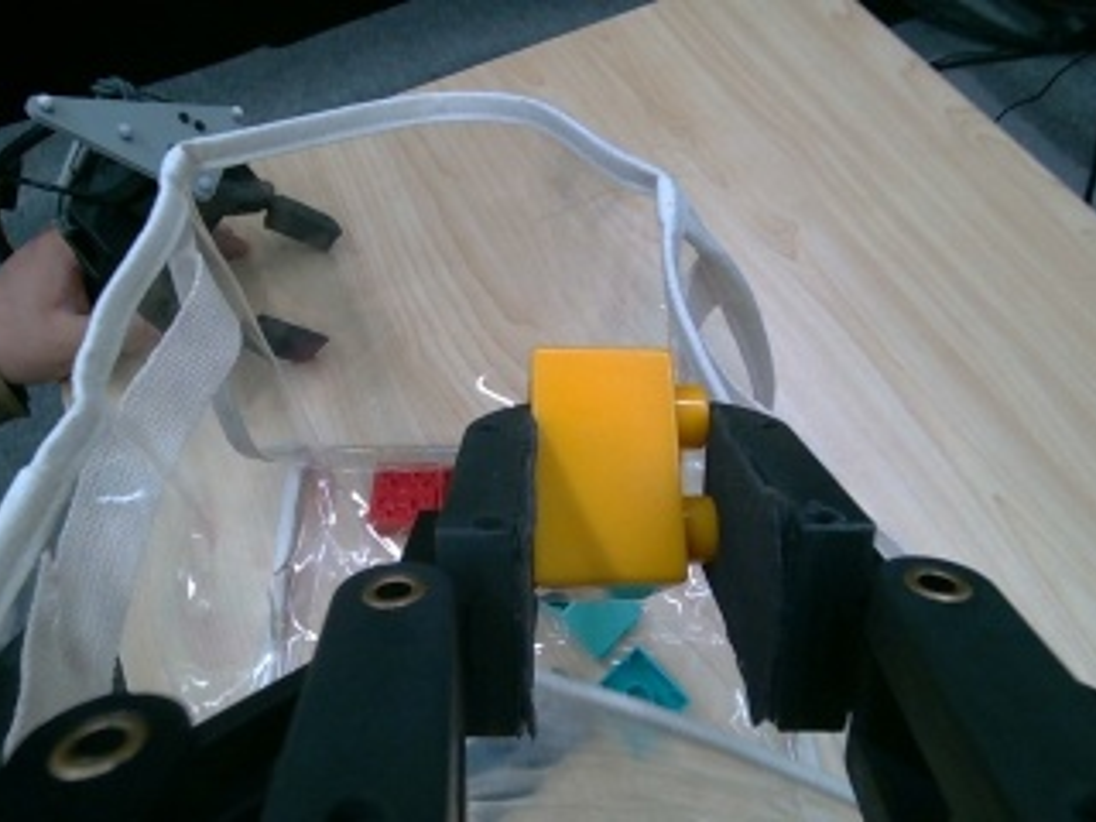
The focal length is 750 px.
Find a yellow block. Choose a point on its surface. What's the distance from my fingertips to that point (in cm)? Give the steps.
Where the fingertips would meet: at (619, 454), depth ≈ 11.2 cm
Yellow block: at (611, 464), depth ≈ 9.9 cm
Forward = object depth - fingertip depth = 9.9 - 11.2 = -1.3 cm
Right of the fingertips ≈ -0.2 cm
Down from the fingertips ≈ 0.1 cm
Straight-line distance = √(forward² + right² + down²) = √((-1.3)² + (-0.2)² + 0.1²) = 1.3 cm
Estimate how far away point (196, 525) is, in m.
0.376
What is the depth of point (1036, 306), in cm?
42.4
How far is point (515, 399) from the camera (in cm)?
40.5
